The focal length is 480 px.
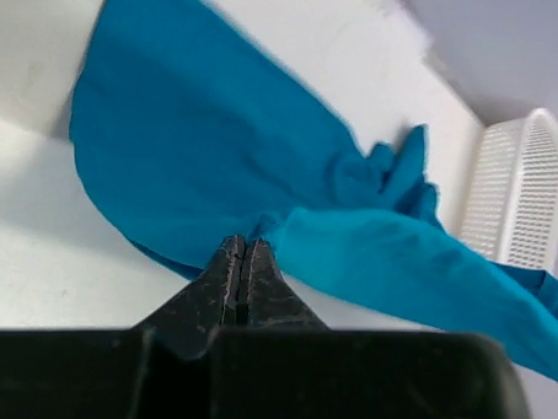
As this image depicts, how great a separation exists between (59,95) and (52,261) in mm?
129

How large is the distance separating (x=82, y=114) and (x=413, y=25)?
20.40 inches

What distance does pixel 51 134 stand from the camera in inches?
14.25

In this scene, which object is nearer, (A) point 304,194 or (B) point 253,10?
(B) point 253,10

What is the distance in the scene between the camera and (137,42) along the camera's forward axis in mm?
400

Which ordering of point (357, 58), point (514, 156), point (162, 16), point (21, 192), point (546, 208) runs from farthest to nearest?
point (546, 208)
point (514, 156)
point (357, 58)
point (162, 16)
point (21, 192)

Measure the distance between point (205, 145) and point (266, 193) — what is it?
83 millimetres

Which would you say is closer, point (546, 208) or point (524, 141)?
point (524, 141)

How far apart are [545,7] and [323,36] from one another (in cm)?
29.1

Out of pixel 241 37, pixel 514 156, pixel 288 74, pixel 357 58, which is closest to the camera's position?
pixel 241 37

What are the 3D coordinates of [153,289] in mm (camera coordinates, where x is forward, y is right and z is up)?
(434, -114, -72)

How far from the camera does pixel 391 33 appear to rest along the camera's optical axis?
648 millimetres

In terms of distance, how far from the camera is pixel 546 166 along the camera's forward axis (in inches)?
36.53

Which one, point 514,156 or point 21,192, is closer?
point 21,192

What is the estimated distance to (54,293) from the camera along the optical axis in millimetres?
374

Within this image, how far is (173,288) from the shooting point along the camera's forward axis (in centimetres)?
44.9

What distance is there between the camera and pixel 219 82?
0.456 meters

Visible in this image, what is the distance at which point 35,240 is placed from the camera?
0.361m

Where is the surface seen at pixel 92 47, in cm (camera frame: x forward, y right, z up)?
(37.7, -14.9, 13.0)

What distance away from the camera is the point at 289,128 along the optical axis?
20.50 inches

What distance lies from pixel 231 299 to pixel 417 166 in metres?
0.617

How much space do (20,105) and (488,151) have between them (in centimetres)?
72.0

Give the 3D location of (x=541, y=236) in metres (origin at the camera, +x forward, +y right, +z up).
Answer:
(0.911, 0.490, -0.050)
